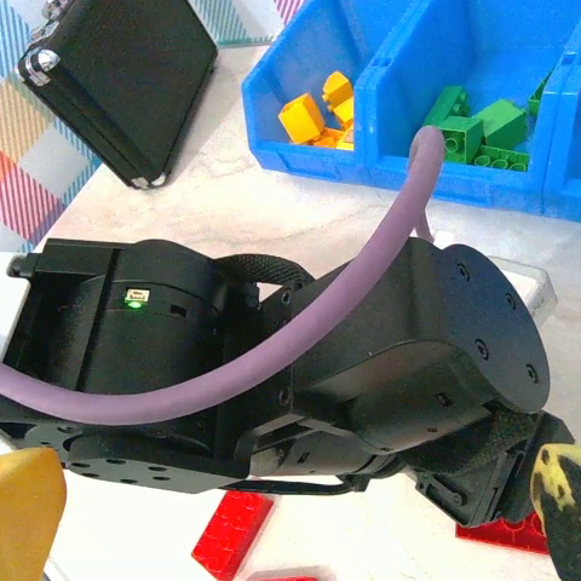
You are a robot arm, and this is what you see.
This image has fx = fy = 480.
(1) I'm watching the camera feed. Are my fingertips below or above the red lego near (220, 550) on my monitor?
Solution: Above
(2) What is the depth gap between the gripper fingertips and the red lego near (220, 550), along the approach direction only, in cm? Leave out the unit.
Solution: 16.0
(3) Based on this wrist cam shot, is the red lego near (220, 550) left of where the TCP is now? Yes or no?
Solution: Yes
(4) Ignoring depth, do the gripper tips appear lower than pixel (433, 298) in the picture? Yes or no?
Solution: Yes
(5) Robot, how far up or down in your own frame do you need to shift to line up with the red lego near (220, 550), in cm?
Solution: down 25.2
